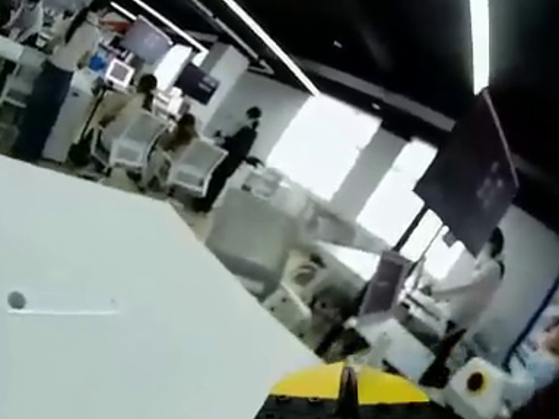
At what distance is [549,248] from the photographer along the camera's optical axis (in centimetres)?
282.4

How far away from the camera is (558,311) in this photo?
2.046 metres

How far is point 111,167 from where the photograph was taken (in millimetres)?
2247

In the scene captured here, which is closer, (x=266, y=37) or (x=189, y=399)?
(x=189, y=399)

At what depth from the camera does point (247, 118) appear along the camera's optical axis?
11.286ft

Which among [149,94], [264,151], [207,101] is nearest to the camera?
[149,94]

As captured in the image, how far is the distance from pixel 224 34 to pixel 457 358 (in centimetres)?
660.0

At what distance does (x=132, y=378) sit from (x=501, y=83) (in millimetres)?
3040

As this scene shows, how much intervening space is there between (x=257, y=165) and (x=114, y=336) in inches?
158.81

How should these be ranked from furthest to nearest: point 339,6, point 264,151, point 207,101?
point 264,151, point 207,101, point 339,6

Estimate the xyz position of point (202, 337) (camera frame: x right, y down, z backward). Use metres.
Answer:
(-0.176, 0.267, -0.608)

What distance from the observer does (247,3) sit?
370.5 centimetres

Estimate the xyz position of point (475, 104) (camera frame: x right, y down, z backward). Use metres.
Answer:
(0.482, -0.277, -0.637)

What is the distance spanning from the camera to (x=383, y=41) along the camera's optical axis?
2.865 meters

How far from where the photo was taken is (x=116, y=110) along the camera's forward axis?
7.470 feet

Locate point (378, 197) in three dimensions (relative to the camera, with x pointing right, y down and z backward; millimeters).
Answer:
(1454, -174, -4384)

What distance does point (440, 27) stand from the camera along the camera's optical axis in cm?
205.6

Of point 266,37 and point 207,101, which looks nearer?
point 207,101

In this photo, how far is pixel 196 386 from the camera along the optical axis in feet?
1.536

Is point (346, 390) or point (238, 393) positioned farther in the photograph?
point (238, 393)

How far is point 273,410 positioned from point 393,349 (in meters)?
0.865

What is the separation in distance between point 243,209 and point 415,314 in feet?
3.469

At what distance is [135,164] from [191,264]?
1982mm
